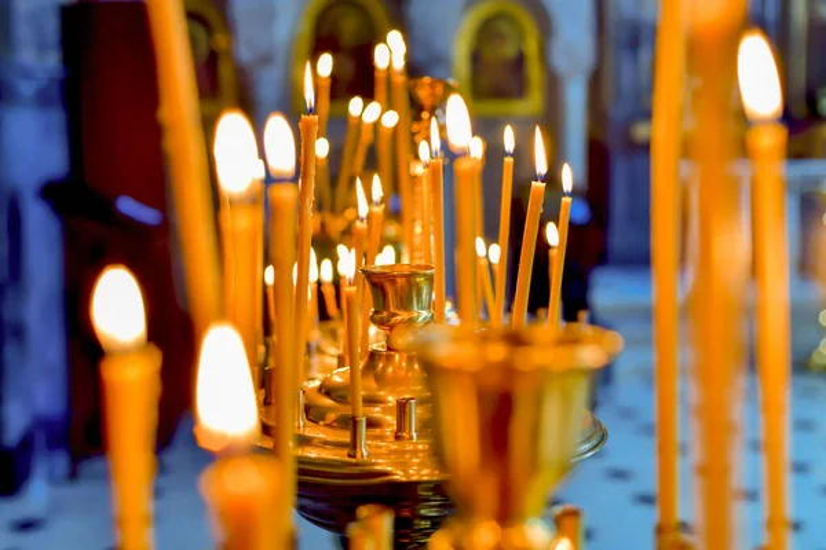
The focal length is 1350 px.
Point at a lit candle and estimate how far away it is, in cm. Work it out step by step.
Position in the image: (304, 220)
Edges: (299, 388), (307, 63)
Size in the image = sqrt((307 - 299)^2 + (388 - 63)^2) = 325 px
True size: about 19.2 cm
Distance = focal length * true size / size in the image = 1350 * 19.2 / 325 = 79.8 cm
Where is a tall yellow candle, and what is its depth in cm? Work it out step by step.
Position in the image: (284, 293)
Edges: (281, 117), (287, 513)
Size in the image = sqrt((287 - 281)^2 + (513 - 117)^2) = 396 px
True size: about 17.4 cm
Distance = focal length * true size / size in the image = 1350 * 17.4 / 396 = 59.3 cm
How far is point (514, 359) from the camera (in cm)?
55.2
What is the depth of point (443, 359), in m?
0.56
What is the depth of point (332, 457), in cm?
88.3
